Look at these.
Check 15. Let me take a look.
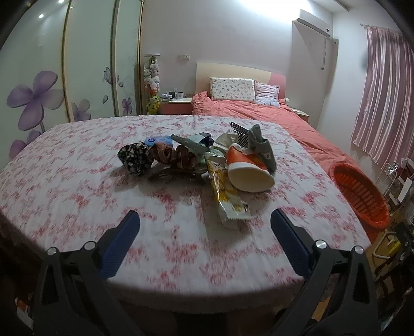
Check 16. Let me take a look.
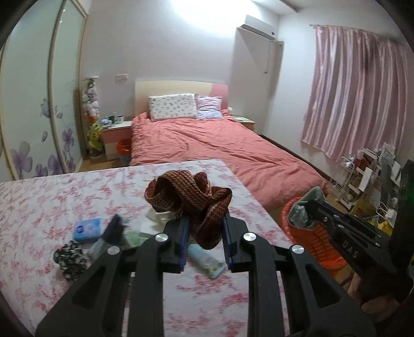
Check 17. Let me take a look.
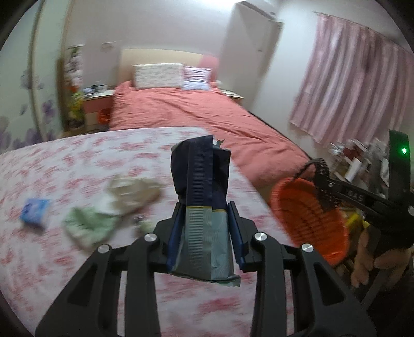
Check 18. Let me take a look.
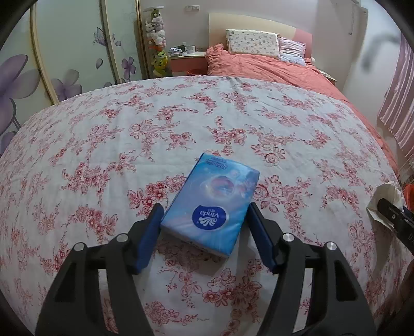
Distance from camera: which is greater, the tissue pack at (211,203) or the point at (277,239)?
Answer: The tissue pack at (211,203).
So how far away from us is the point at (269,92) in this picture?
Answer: Approx. 263 millimeters.
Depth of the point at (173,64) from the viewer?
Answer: Approx. 1570 millimeters.
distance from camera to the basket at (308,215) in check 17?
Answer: Approx. 455 millimeters.
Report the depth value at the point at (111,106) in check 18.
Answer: Approx. 241 millimeters.
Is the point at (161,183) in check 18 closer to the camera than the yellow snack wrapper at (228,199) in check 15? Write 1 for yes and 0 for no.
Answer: 1
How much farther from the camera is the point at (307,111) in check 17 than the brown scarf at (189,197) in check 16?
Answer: 1934 millimeters.
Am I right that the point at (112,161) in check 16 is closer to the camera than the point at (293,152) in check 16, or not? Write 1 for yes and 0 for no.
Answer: 1
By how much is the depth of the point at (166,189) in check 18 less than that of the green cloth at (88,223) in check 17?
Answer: 36 millimeters.
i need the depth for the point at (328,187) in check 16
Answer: Approx. 1805 millimeters.
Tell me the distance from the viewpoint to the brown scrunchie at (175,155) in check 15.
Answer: Approx. 268 millimeters.
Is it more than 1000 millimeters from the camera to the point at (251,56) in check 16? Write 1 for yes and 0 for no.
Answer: 1
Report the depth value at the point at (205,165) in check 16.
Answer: Approx. 573 millimeters.
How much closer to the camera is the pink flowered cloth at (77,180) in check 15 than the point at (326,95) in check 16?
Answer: 1481 millimeters.
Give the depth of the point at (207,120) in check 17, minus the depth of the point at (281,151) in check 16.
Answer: -237 millimeters.
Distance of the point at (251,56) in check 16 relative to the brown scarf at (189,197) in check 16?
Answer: Approx. 3088 millimeters.
